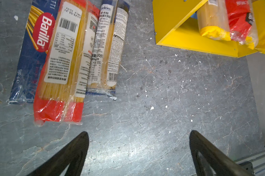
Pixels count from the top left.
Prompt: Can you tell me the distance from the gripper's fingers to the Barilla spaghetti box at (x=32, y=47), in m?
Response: 0.251 meters

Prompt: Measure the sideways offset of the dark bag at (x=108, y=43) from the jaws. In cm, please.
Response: 7.3 centimeters to the left

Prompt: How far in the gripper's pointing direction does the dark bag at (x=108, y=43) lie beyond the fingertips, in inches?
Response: 8.2 inches

